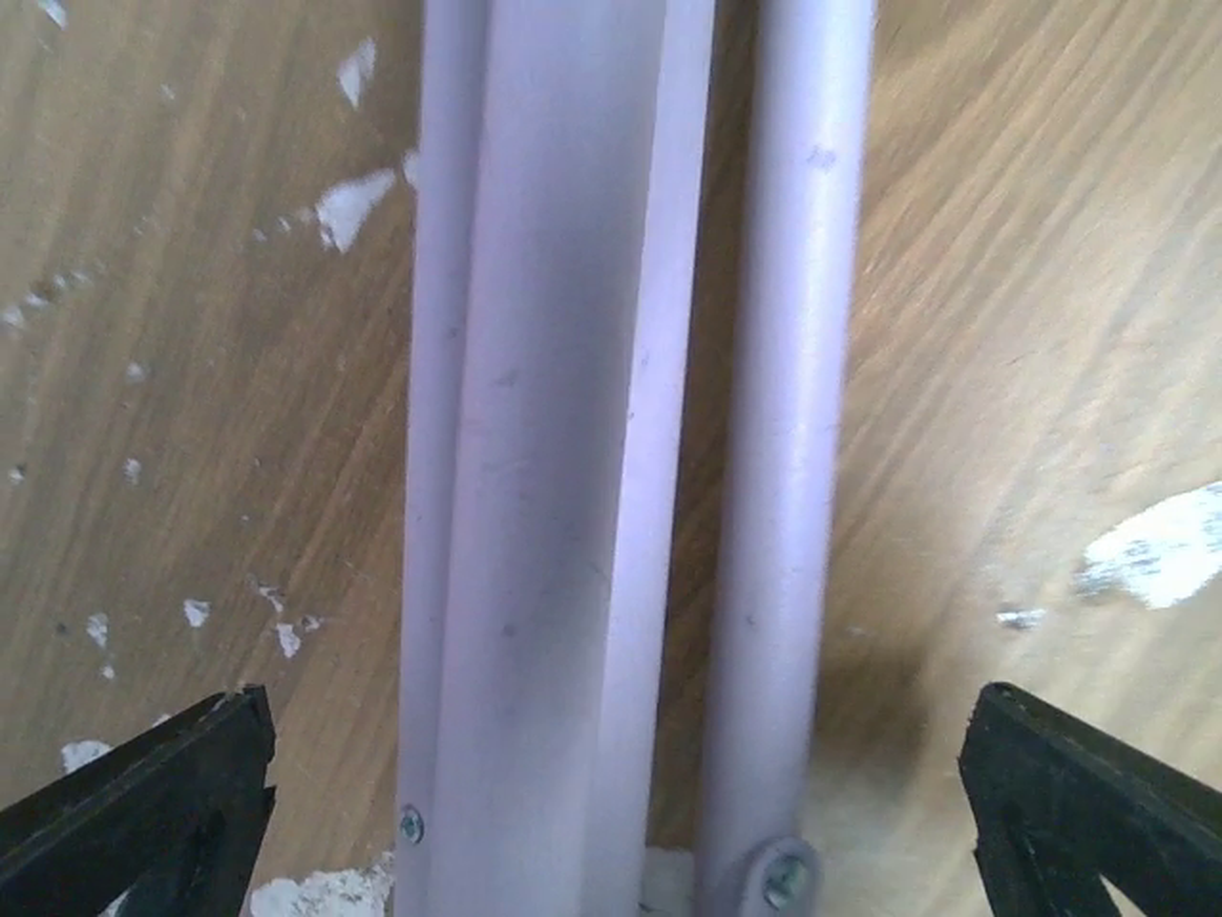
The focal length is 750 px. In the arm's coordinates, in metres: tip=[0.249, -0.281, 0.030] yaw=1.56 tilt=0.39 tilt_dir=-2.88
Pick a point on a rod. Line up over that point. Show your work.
Rod: at (812, 46)
Where the gripper would land: (614, 735)
Error right in the picture ≈ 0.025 m
Error up in the picture ≈ 0.082 m
Picture right, in the arm's axes = (cos(yaw), sin(yaw)) = (cos(1.56), sin(1.56)) = (0.011, 1.000)
Picture up, in the arm's axes = (-sin(yaw), cos(yaw)) = (-1.000, 0.011)
Move = error right · picture right + error up · picture up = 0.025 · (0.011, 1.000) + 0.082 · (-1.000, 0.011) = (-0.082, 0.026) m
Target = tip + move = (0.249, -0.281) + (-0.082, 0.026) = (0.167, -0.255) m
Length of the move = √((-0.082)² + 0.026²) = 0.086 m
Lined up to begin with (within 0.02 m)? 0.086 ≥ 0.02, so no
